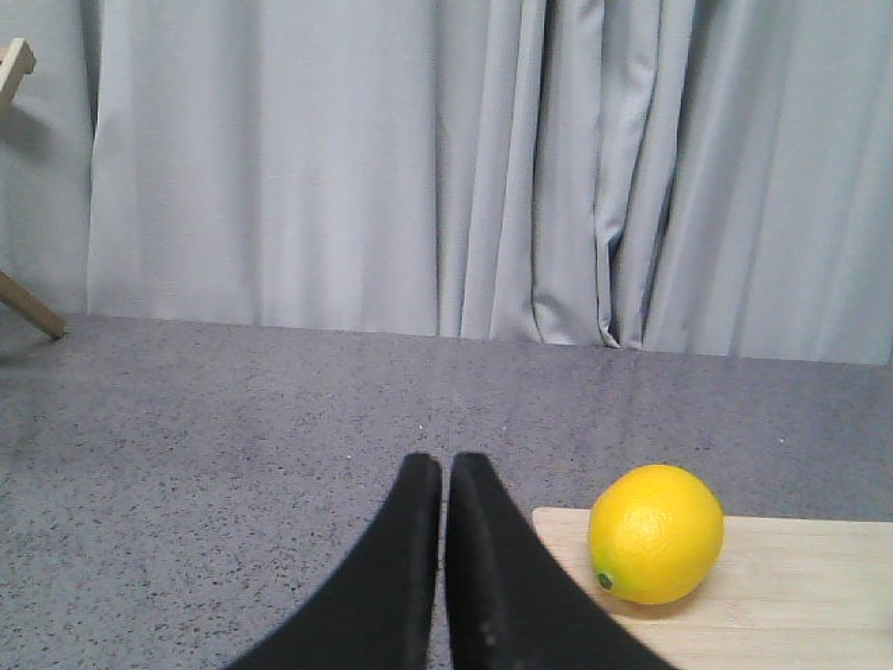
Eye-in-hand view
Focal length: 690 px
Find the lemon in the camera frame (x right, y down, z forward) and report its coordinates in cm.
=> (11.2, 11.4, 36.5)
